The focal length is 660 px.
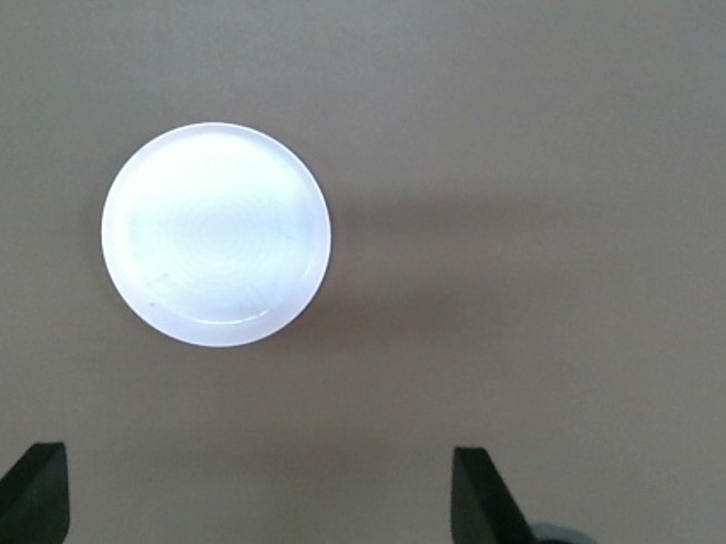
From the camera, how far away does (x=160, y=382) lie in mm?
568

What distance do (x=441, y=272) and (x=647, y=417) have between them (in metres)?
0.231

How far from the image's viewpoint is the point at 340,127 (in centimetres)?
52.8

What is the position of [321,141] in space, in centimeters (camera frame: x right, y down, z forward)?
(-3.4, -10.7, 53.0)

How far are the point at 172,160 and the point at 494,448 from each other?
378mm

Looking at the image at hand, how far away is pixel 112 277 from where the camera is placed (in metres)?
0.521

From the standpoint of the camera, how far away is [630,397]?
23.92 inches

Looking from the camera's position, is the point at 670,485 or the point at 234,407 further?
the point at 670,485

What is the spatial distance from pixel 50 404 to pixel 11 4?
0.338 m

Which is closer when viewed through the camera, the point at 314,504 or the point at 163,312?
the point at 163,312

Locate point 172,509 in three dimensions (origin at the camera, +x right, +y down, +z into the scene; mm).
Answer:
(-174, 215, 598)

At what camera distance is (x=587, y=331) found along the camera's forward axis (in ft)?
1.935

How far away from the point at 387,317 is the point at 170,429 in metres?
0.216

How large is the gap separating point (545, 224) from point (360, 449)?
0.255 m

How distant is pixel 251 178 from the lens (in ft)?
1.733

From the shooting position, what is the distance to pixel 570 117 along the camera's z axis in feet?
1.783

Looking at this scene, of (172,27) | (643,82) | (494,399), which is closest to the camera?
(172,27)

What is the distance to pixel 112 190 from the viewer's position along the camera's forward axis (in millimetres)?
501

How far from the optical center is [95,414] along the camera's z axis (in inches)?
22.42

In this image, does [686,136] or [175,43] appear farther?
[686,136]

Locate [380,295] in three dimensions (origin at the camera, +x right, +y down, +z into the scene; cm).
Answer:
(1.4, 1.9, 56.6)

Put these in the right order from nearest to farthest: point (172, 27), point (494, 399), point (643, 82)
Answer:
point (172, 27) → point (643, 82) → point (494, 399)

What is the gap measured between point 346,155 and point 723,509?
1.555 ft
